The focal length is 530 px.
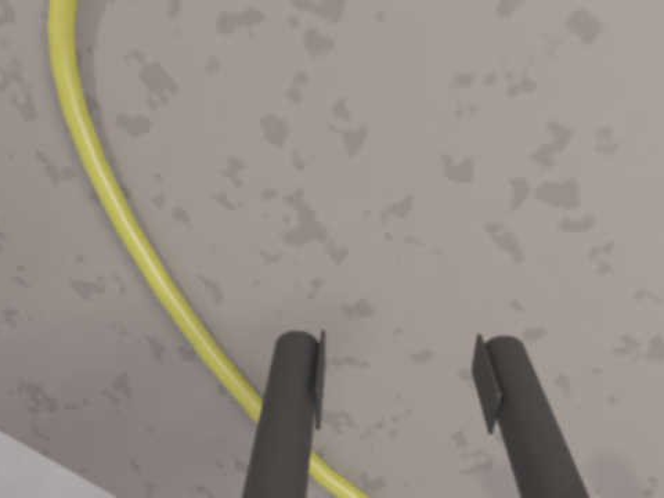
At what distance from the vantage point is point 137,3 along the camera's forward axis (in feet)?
0.48

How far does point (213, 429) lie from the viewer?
195 millimetres

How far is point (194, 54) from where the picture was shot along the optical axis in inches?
5.76

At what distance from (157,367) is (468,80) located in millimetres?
142

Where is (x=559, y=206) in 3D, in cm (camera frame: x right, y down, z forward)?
(6.0, -1.1, 13.7)

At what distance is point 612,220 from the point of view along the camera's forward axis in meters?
0.14

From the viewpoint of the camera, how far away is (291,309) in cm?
16.8

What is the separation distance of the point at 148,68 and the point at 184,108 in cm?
1.5

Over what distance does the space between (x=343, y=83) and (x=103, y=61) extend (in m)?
0.07

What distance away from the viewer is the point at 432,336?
15.9 centimetres

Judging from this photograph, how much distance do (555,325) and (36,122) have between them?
0.17m

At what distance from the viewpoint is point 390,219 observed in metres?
0.15

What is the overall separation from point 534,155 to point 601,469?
10.2 centimetres

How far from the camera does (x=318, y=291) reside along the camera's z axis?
0.16m

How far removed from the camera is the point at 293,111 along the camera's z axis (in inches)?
5.71

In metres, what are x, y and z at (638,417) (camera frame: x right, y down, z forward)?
(0.091, 0.050, 0.152)

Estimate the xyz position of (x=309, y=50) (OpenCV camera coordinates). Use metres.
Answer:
(-0.006, -0.052, 0.138)
